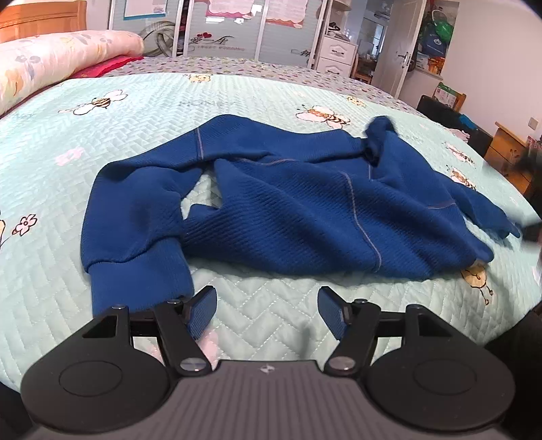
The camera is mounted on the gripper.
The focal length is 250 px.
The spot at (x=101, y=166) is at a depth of 27.1 centimeters.
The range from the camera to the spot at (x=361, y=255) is 20.0 centimeters.
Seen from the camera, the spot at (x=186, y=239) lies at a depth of 18.9 centimeters.
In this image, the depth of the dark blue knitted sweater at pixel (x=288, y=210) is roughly 20.0 centimeters.
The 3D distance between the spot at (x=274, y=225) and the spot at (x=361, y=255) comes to 7.7 centimeters.
